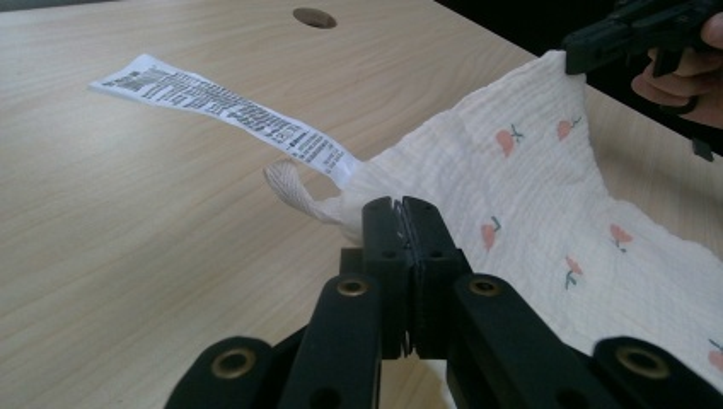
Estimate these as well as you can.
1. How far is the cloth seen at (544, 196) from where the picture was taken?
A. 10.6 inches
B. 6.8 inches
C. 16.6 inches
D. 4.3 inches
A
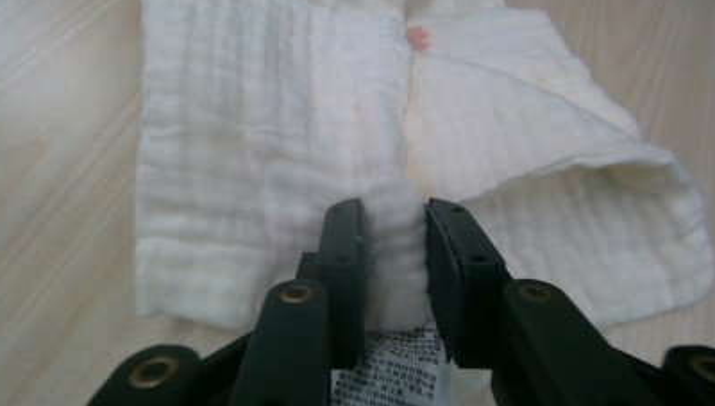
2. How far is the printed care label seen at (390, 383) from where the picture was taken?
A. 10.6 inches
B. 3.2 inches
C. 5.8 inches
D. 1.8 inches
B
